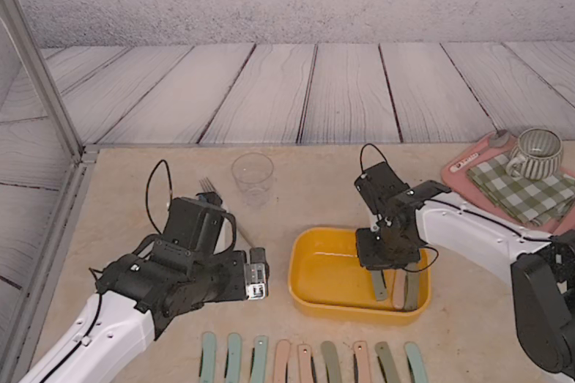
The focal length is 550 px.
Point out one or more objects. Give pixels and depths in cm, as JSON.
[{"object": "grey green folding knife", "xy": [390, 372], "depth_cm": 90.3}, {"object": "olive green folding knife", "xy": [335, 381], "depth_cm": 89.0}, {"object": "teal folding knife", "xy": [417, 374], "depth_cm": 89.2}, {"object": "green checkered cloth", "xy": [535, 202], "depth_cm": 112.0}, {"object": "clear drinking glass", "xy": [253, 184], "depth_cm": 114.7}]
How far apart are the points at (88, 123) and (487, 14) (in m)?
0.860
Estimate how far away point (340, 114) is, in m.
1.214
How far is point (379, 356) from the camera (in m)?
0.918
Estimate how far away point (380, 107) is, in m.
1.200
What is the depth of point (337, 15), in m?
1.039
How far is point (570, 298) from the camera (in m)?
0.589
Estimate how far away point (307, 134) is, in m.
1.250
